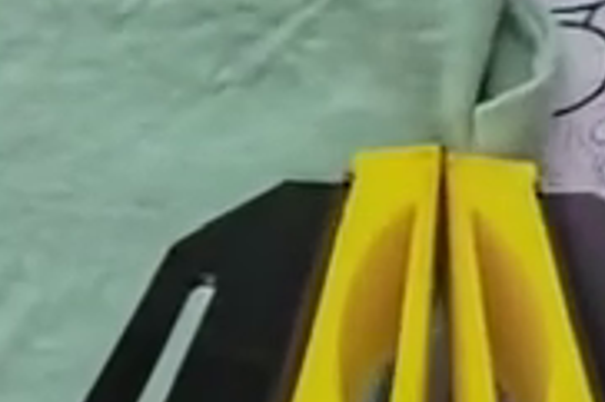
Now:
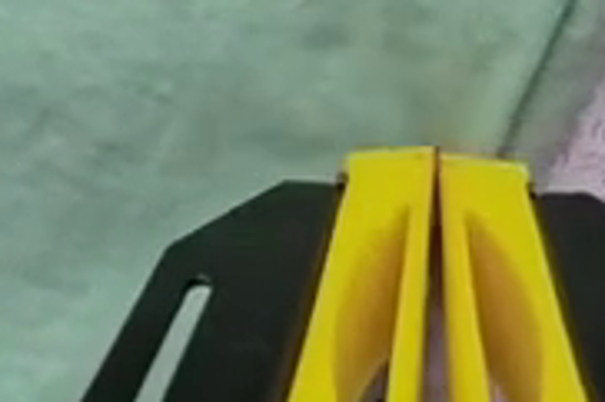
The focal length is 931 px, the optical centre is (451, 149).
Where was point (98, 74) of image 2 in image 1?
out of view
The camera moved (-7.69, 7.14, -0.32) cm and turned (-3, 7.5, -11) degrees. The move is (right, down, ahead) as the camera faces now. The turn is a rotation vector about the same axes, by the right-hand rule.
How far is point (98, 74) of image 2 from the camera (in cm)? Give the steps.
Match in image 1: out of view, so can't triangulate
Estimated depth ≈ 22.2 cm
